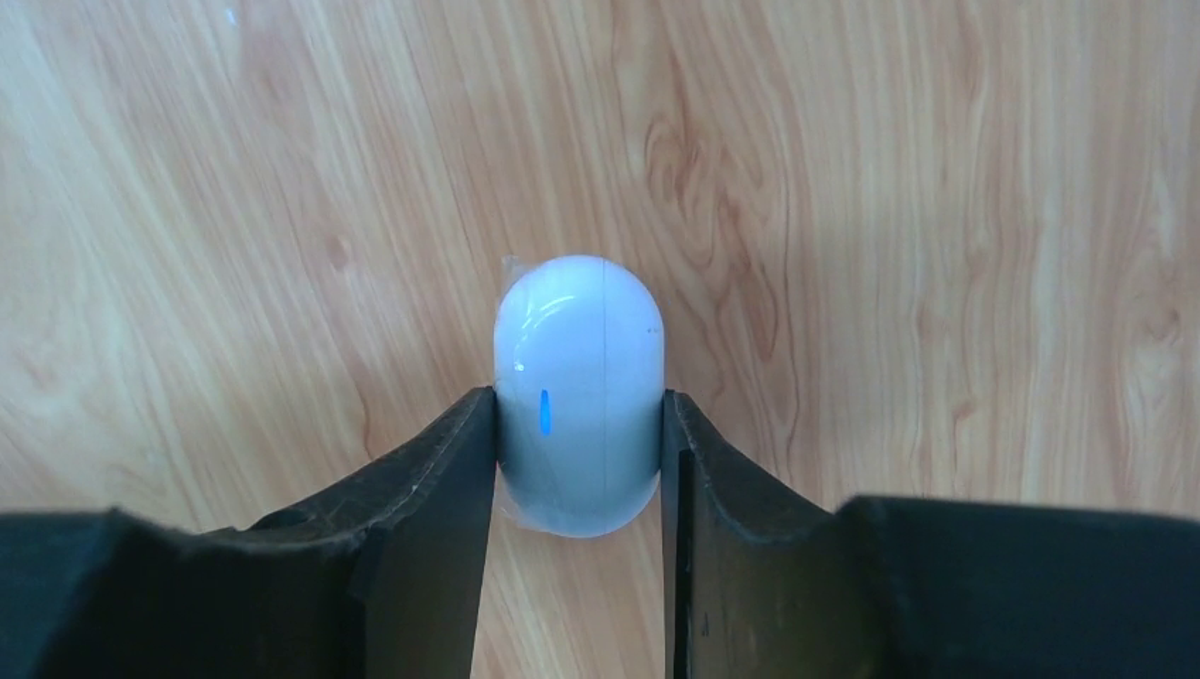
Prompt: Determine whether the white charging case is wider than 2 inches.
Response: no

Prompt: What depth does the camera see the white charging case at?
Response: around 5.2 inches

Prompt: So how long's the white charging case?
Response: around 2.5 inches

